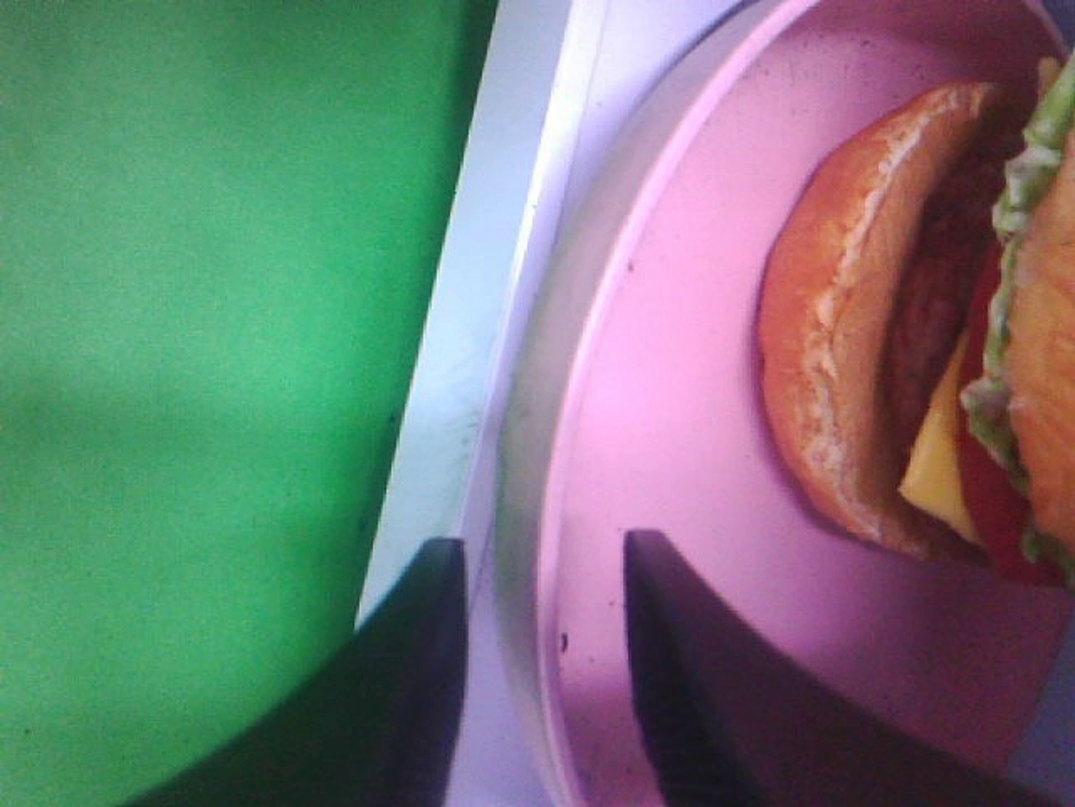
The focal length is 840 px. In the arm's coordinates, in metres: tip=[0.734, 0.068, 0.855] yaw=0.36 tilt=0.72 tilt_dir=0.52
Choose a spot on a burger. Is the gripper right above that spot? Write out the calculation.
Burger: at (916, 315)
Going straight down, the gripper lands at: (538, 632)
Offset right in the image ~ 0.096 m
Offset up in the image ~ 0.036 m
Image right, in the arm's axes = (cos(yaw), sin(yaw)) = (cos(0.36), sin(0.36)) = (0.936, 0.352)
Image up, in the arm's axes = (-sin(yaw), cos(yaw)) = (-0.352, 0.936)
Move = offset right * image right + offset up * image up = 0.096 * (0.936, 0.352) + 0.036 * (-0.352, 0.936) = (0.077, 0.067) m
Goal = tip + move = (0.734, 0.068) + (0.077, 0.067) = (0.811, 0.135) m
Length of the move = sqrt(0.077**2 + 0.067**2) = 0.102 m
Lined up (within 0.02 m)? 0.102 >= 0.02, so no
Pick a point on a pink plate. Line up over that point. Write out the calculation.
Pink plate: at (635, 429)
Going straight down, the gripper lands at: (538, 632)
Offset right in the image ~ 0.051 m
Offset up in the image ~ 0.012 m
Image right, in the arm's axes = (cos(yaw), sin(yaw)) = (cos(0.36), sin(0.36)) = (0.936, 0.352)
Image up, in the arm's axes = (-sin(yaw), cos(yaw)) = (-0.352, 0.936)
Move = offset right * image right + offset up * image up = 0.051 * (0.936, 0.352) + 0.012 * (-0.352, 0.936) = (0.044, 0.029) m
Goal = tip + move = (0.734, 0.068) + (0.044, 0.029) = (0.778, 0.097) m
Length of the move = sqrt(0.044**2 + 0.029**2) = 0.053 m
Lined up to begin with (within 0.02 m)? 0.053 >= 0.02, so no
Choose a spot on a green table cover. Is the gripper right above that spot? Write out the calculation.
Green table cover: at (229, 172)
Going straight down, the gripper lands at: (538, 632)
Offset right in the image ~ -0.005 m
Offset up in the image ~ 0.062 m
Image right, in the arm's axes = (cos(yaw), sin(yaw)) = (cos(0.36), sin(0.36)) = (0.936, 0.352)
Image up, in the arm's axes = (-sin(yaw), cos(yaw)) = (-0.352, 0.936)
Move = offset right * image right + offset up * image up = -0.005 * (0.936, 0.352) + 0.062 * (-0.352, 0.936) = (-0.027, 0.056) m
Goal = tip + move = (0.734, 0.068) + (-0.027, 0.056) = (0.707, 0.124) m
Length of the move = sqrt((-0.027)**2 + 0.056**2) = 0.062 m
Lined up (within 0.02 m)? 0.062 >= 0.02, so no
